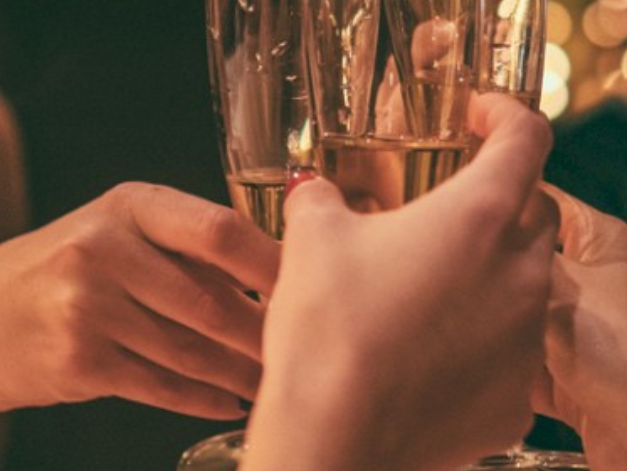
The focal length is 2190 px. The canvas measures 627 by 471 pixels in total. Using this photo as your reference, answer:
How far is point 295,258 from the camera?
68cm

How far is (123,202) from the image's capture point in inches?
36.8

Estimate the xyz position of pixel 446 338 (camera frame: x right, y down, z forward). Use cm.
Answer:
(4, 3, 69)

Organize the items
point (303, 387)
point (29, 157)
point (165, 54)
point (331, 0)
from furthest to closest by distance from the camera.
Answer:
point (165, 54) > point (29, 157) > point (331, 0) > point (303, 387)

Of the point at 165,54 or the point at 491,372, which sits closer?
the point at 491,372

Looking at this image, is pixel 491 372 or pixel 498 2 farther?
pixel 498 2

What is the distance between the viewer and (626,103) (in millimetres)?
1588

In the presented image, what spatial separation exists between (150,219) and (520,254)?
233 mm

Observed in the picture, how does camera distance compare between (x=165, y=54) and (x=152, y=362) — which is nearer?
(x=152, y=362)

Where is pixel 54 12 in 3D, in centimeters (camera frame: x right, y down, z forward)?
(-23, -20, 197)

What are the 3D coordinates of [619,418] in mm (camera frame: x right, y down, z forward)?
(133, 79, 942)

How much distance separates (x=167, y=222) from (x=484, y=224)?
0.77 ft

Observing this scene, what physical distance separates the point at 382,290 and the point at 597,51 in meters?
1.28

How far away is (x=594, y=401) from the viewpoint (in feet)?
3.08

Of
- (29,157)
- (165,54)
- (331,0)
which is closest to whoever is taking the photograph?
(331,0)

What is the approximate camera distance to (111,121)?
67.8 inches

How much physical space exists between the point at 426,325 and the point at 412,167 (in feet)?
0.50

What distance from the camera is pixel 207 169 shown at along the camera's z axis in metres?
1.73

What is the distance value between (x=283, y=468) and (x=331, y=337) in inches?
1.6

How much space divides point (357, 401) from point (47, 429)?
3.04 feet

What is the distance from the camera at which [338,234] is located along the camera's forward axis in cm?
68

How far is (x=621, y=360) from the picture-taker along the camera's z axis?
3.09ft

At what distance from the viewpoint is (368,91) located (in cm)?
83
